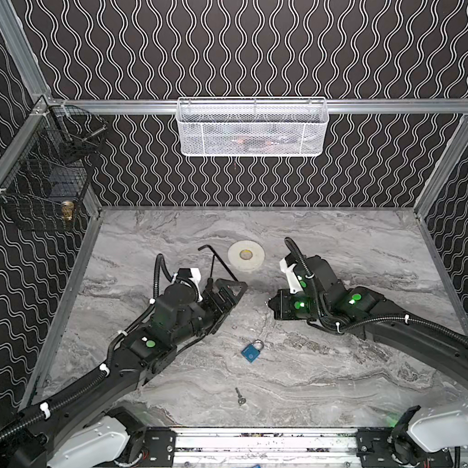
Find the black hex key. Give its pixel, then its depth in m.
(207, 246), 1.116 m
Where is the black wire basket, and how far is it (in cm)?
(45, 187), 95.2 cm
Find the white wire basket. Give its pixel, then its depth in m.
(269, 128), 0.617 m
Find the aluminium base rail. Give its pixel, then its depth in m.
(196, 449), 0.769 m
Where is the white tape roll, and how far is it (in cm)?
(246, 256), 109.1 cm
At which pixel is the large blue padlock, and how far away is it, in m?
(252, 351), 0.883 m
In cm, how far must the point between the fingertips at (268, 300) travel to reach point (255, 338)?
15.5
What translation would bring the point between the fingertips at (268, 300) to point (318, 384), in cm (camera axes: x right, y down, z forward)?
12.7, 21.4, 2.9
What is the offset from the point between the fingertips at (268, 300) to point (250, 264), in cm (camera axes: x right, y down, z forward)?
-3.8, -7.4, 24.6
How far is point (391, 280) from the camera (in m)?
1.041
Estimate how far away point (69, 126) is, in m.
1.001
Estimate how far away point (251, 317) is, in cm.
96.1
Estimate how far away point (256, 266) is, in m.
1.056
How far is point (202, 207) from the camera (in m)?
1.261
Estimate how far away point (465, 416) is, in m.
0.522
